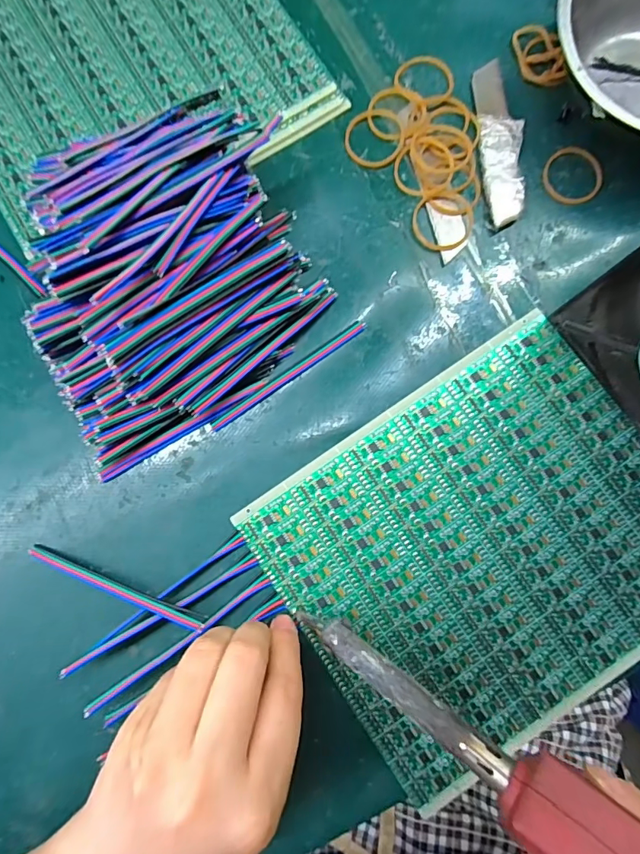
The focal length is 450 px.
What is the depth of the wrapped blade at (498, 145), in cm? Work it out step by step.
Opposite edges: (492, 60), (511, 223)
Actual size: about 9.1 cm
Size in pixels = sqrt((511 - 492)^2 + (223 - 60)^2) = 164 px
Distance = focal length * actual size / size in pixels = 450 * 9.1 / 164 = 25.0 cm
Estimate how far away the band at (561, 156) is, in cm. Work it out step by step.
Opposite edges: (541, 176), (603, 176)
Actual size: about 3.4 cm
Size in pixels = 603 - 541 = 62 px
Distance = focal length * actual size / size in pixels = 450 * 3.4 / 62 = 24.7 cm
